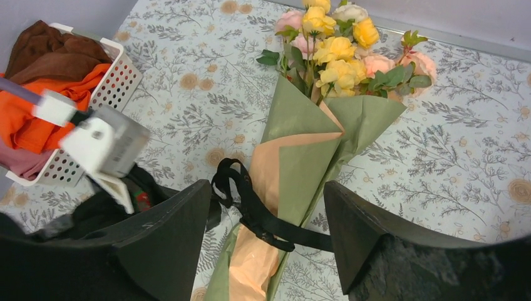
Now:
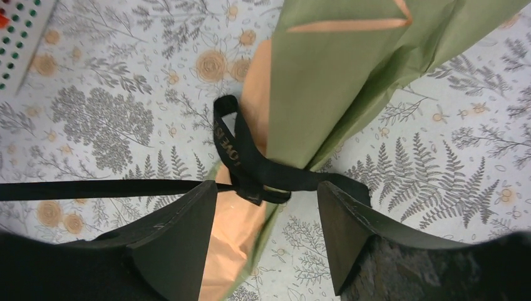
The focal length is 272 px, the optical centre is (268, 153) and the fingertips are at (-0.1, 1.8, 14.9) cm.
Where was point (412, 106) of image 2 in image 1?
[349, 173]
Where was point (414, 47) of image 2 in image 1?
[347, 140]
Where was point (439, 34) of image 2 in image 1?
[357, 132]
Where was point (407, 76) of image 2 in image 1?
[346, 156]
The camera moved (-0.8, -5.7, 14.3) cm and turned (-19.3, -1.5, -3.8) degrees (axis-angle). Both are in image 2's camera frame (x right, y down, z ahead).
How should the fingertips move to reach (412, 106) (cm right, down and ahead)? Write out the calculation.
Match in image 1: (349, 173)
Lens distortion: small
Corrected for the turn = (349, 173) rotated by (19.3, 1.5, 3.8) degrees = (361, 85)
Parallax in x = 361 − 412 = -51 px
Pixels from centre = 361 − 268 = 93 px
Depth = (focal length × move right − pixels from centre × move ahead) ÷ parallax = (272 × (-0.8) − 93 × 14.3) ÷ (-51) = (-217.6 − 1329.9) ÷ (-51) = -1547.5 ÷ (-51) = 30.3 cm
Right of the camera ≈ 16.3 cm
Down from the camera ≈ -5.3 cm
Offset = (right, down, depth) − fingertips = (16.3, -5.3, 30.3) − (-0.1, 1.8, 14.9) = (16.4, -7.1, 15.4) cm
Between the fingers? no
